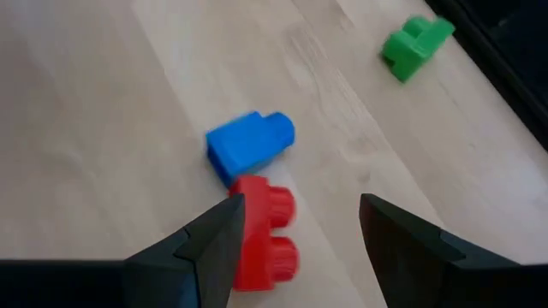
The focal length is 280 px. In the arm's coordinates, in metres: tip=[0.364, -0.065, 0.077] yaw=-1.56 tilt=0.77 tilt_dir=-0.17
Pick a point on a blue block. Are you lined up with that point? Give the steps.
Blue block: at (247, 146)
Going straight down, the gripper lands at: (276, 225)
Error right in the picture ≈ -0.021 m
Error up in the picture ≈ 0.046 m
Picture right, in the arm's axes = (cos(yaw), sin(yaw)) = (cos(-1.56), sin(-1.56)) = (0.011, -1.000)
Picture up, in the arm's axes = (-sin(yaw), cos(yaw)) = (1.000, 0.011)
Move = error right × picture right + error up × picture up = -0.021 × (0.011, -1.000) + 0.046 × (1.000, 0.011) = (0.046, 0.022) m
New position = tip + move = (0.364, -0.065) + (0.046, 0.022) = (0.410, -0.043) m
Length of the move = √(0.046² + 0.022²) = 0.051 m
Lined up (within 0.02 m)? 0.051 ≥ 0.02, so no
